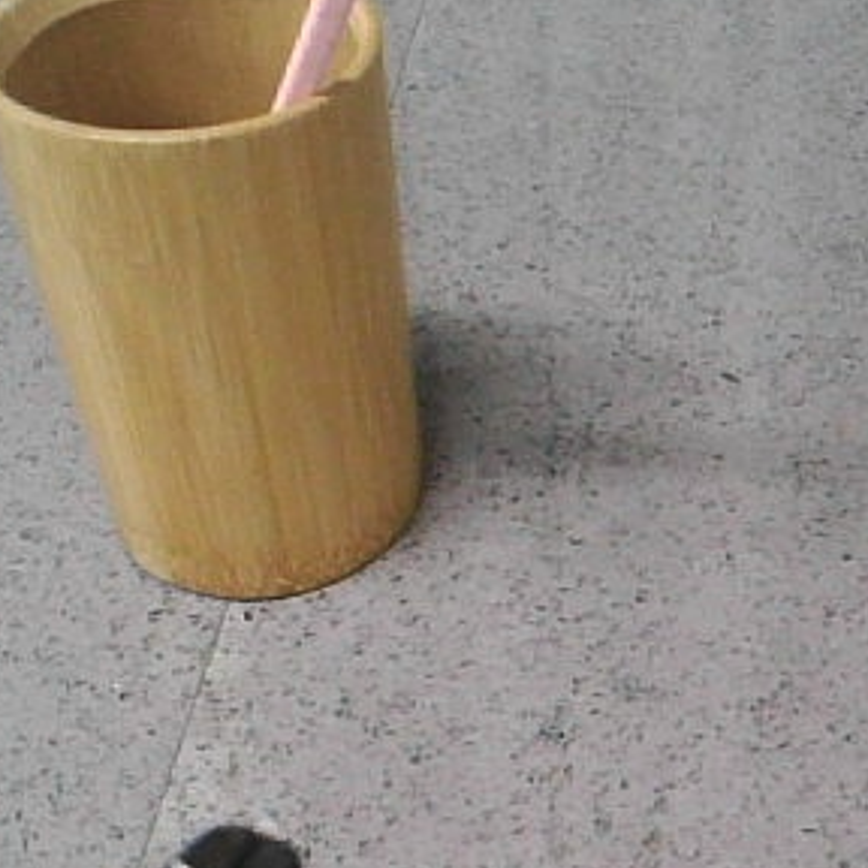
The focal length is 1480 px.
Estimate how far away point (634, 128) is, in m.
0.526
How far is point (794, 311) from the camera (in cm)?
45.5
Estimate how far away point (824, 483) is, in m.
0.404
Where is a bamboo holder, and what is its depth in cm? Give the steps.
Pixel: (212, 236)
Edges: (53, 321), (397, 209)
Span in pixels = √((397 − 53)² + (321 − 209)²) = 362 px
Real span ≈ 7.7 cm
Depth = focal length × real span ÷ span in pixels = 1480 × 7.7 ÷ 362 = 31.5 cm
